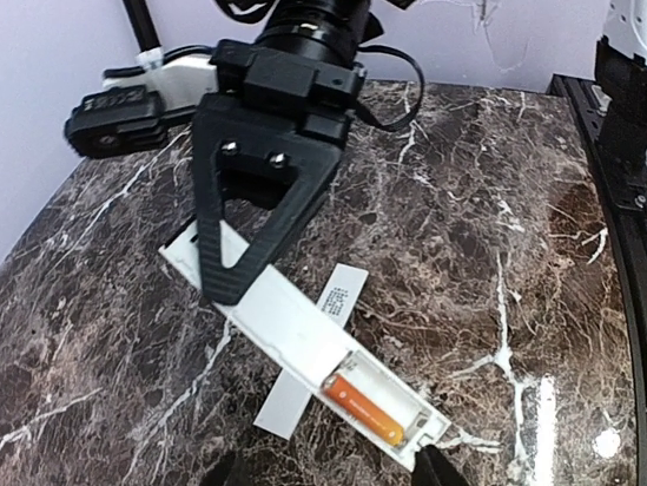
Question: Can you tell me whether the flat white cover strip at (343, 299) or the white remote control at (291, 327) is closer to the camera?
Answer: the white remote control

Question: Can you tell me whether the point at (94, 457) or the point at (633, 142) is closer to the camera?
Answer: the point at (94, 457)

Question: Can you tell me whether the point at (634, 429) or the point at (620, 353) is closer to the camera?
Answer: the point at (634, 429)

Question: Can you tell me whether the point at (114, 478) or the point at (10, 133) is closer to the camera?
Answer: the point at (114, 478)

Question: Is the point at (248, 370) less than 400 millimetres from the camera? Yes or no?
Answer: yes

